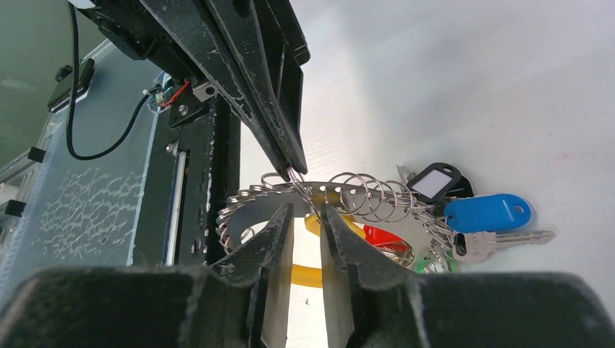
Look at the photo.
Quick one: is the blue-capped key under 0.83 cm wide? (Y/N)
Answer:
N
